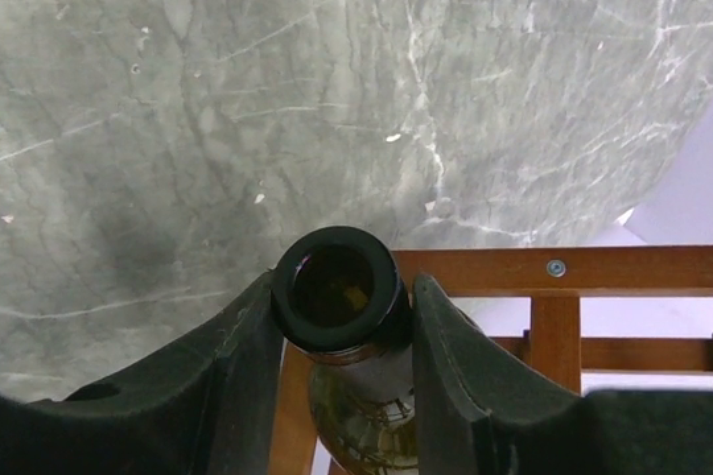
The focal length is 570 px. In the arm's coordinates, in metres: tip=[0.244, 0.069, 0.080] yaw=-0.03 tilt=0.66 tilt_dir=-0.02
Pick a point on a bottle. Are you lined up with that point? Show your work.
Bottle: pixel (369, 408)
Going straight down, the gripper lands at: (346, 285)
Gap right in the image ≈ -0.004 m
Gap up in the image ≈ -0.048 m
Image right, in the arm's axes = (cos(yaw), sin(yaw)) = (cos(-0.03), sin(-0.03)) = (1.000, -0.030)
Image up, in the arm's axes = (-sin(yaw), cos(yaw)) = (0.030, 1.000)
Move = gap right × image right + gap up × image up = -0.004 × (1.000, -0.030) + (-0.048) × (0.030, 1.000) = (-0.005, -0.048) m
Goal = tip + move = (0.244, 0.069) + (-0.005, -0.048) = (0.239, 0.021) m
Distance to move = √((-0.005)² + (-0.048)²) = 0.048 m
Lined up (within 0.02 m)? 0.048 ≥ 0.02, so no
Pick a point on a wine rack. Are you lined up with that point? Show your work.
Wine rack: pixel (643, 271)
Going straight down, the gripper lands at: (346, 285)
Gap right in the image ≈ 0.122 m
Gap up in the image ≈ -0.063 m (measured parallel to the ground, though from here the point appears above the landing spot)
Image right, in the arm's axes = (cos(yaw), sin(yaw)) = (cos(-0.03), sin(-0.03)) = (1.000, -0.030)
Image up, in the arm's axes = (-sin(yaw), cos(yaw)) = (0.030, 1.000)
Move = gap right × image right + gap up × image up = 0.122 × (1.000, -0.030) + (-0.063) × (0.030, 1.000) = (0.120, -0.067) m
Goal = tip + move = (0.244, 0.069) + (0.120, -0.067) = (0.364, 0.002) m
Distance to move = √(0.120² + (-0.067)²) = 0.137 m
Lined up (within 0.02 m)? 0.137 ≥ 0.02, so no
